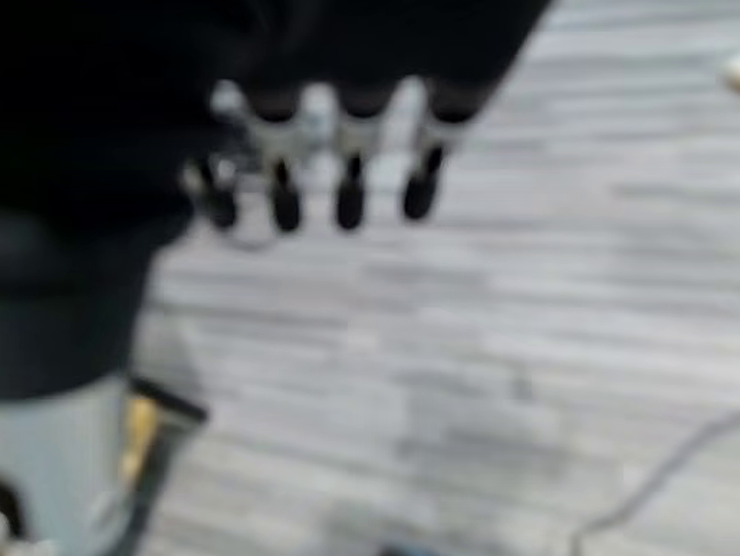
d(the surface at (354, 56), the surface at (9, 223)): 0.065 m
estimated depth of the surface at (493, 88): 0.099 m
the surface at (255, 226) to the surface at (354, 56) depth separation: 0.607 m
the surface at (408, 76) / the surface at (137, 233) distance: 0.059 m
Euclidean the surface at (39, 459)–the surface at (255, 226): 0.583 m
